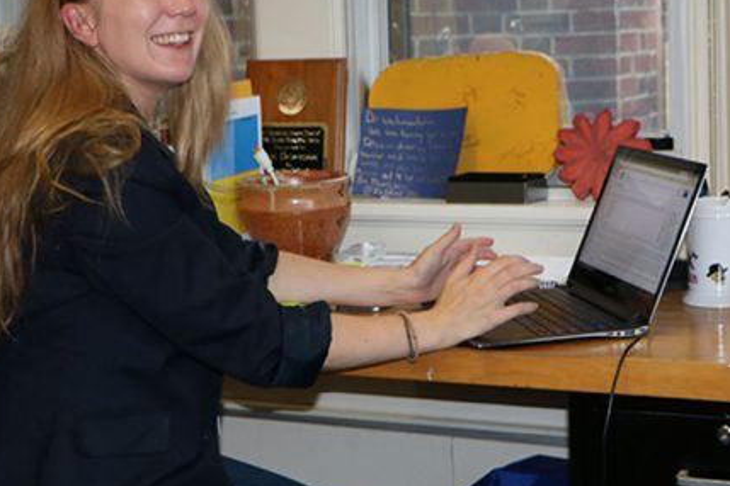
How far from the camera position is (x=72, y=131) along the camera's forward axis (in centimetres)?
176

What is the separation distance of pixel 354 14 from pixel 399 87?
0.66ft

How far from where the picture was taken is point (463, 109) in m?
2.82

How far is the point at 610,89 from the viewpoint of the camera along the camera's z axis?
2855 millimetres

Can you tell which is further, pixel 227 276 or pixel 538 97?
pixel 538 97

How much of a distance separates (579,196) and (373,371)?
2.57 feet

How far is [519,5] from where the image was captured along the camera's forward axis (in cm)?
292

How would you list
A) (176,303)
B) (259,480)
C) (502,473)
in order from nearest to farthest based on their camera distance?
1. (176,303)
2. (259,480)
3. (502,473)

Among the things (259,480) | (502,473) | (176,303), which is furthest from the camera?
(502,473)

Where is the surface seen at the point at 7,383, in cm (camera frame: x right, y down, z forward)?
(-40, 16, 177)

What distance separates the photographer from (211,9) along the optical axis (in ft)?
6.73

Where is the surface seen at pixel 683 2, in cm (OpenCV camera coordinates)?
(56, -42, 275)

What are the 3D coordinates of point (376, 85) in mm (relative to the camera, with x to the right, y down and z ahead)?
(22, -293, 2945)

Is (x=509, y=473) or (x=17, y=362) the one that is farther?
(x=509, y=473)

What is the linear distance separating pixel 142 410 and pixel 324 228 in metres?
0.76

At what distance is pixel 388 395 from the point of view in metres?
2.88

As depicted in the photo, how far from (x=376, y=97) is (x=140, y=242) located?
50.7 inches

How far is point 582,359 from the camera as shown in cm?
198

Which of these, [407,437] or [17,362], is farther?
[407,437]

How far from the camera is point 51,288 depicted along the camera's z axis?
5.76 ft

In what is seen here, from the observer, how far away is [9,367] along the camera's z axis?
178 cm

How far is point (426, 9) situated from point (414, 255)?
0.56m

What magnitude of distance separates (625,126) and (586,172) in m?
0.10
